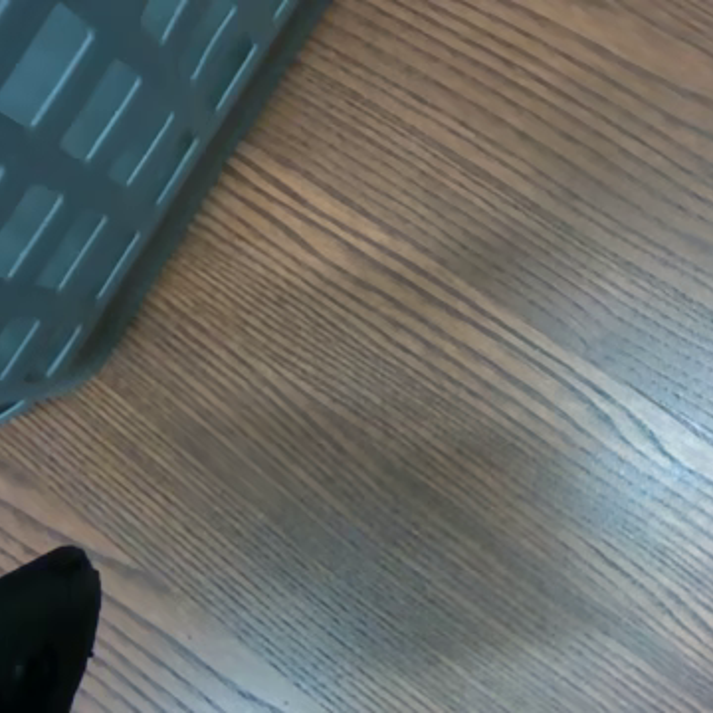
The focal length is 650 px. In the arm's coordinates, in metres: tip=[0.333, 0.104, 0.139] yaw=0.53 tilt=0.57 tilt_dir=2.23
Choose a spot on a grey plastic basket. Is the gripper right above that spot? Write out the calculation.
Grey plastic basket: pixel (20, 127)
Going straight down, the gripper lands at: (461, 490)
Error right in the image ≈ -0.092 m
Error up in the image ≈ 0.088 m
Image right, in the arm's axes = (cos(yaw), sin(yaw)) = (cos(0.53), sin(0.53)) = (0.863, 0.506)
Image up, in the arm's axes = (-sin(yaw), cos(yaw)) = (-0.506, 0.863)
Move = error right * image right + error up * image up = -0.092 * (0.863, 0.506) + 0.088 * (-0.506, 0.863) = (-0.124, 0.029) m
Target = tip + move = (0.333, 0.104) + (-0.124, 0.029) = (0.209, 0.133) m
Distance to move = sqrt((-0.124)^2 + 0.029^2) = 0.127 m
Lined up (within 0.02 m)? 0.127 >= 0.02, so no
